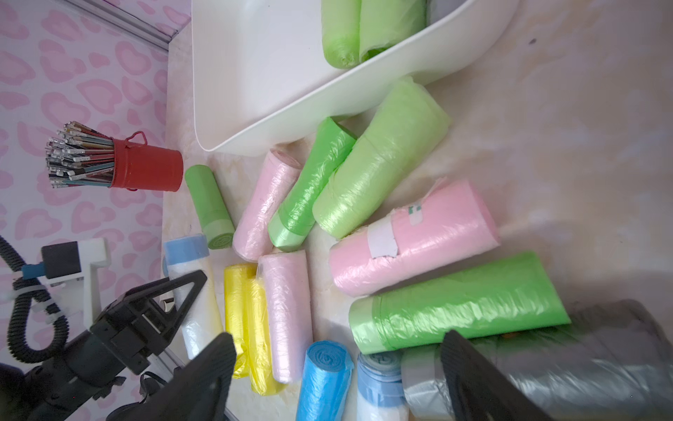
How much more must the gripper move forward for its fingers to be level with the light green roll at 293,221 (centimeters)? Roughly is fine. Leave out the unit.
17
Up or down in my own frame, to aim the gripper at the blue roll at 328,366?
down
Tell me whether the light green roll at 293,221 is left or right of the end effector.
left
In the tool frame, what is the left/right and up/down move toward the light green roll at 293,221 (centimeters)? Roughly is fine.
left: 5, down: 4
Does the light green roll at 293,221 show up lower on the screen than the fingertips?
no
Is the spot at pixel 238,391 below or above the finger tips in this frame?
below
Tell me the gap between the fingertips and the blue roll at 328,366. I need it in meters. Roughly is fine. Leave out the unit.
0.17
